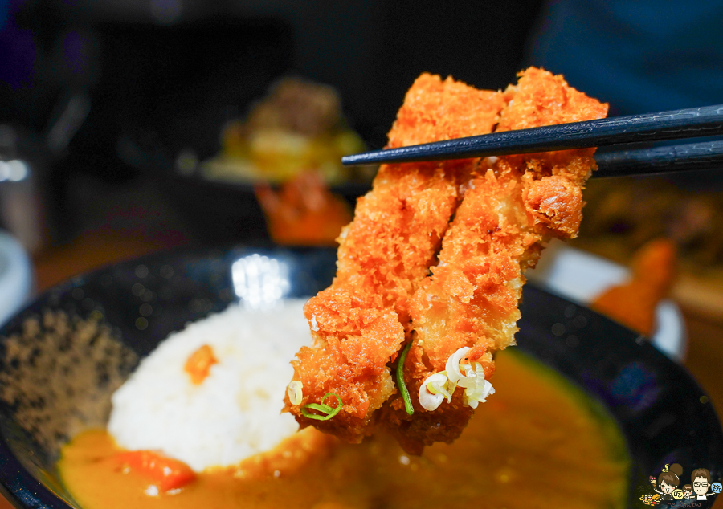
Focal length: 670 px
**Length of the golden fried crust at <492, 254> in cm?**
10.3 centimetres

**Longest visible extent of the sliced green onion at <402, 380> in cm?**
1.8 centimetres

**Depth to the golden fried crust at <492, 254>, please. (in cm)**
17.3 centimetres

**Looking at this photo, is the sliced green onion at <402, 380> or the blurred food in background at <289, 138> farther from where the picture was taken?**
the blurred food in background

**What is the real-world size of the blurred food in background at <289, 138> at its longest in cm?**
12.3 centimetres

